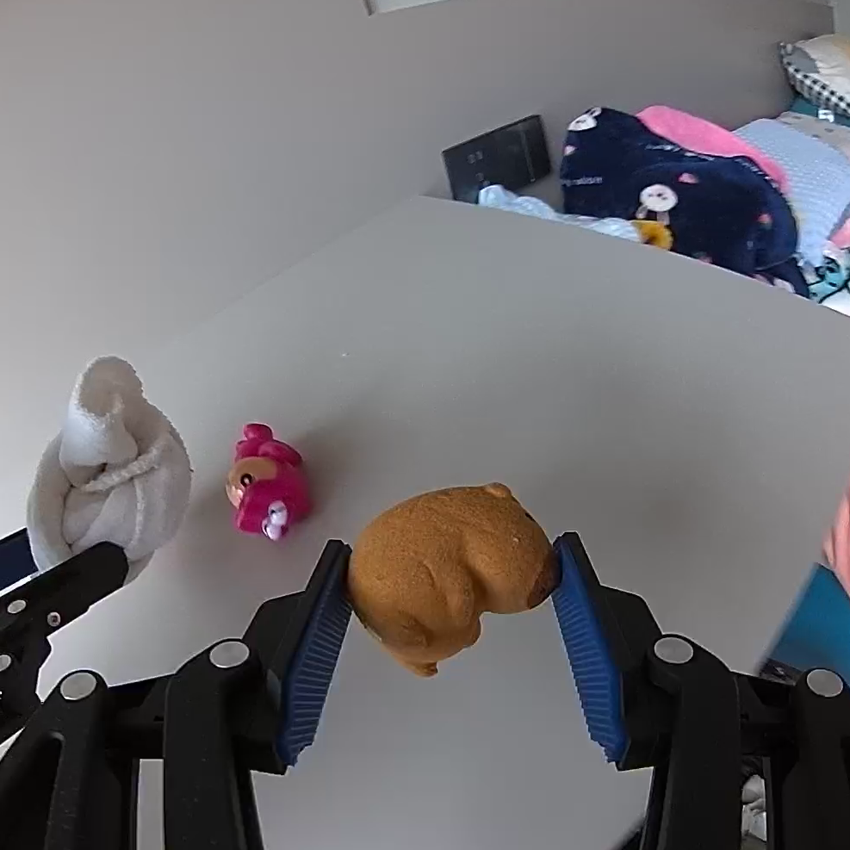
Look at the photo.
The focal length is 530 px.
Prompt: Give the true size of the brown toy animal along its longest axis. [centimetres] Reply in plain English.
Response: Judging from the image, the brown toy animal is about 4.2 centimetres long.

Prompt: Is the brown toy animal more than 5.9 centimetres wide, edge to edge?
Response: nope

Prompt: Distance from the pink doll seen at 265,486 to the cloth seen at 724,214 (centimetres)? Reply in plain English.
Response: Taking depth into account, the cloth seen at 724,214 and the pink doll seen at 265,486 are 49.5 centimetres apart.

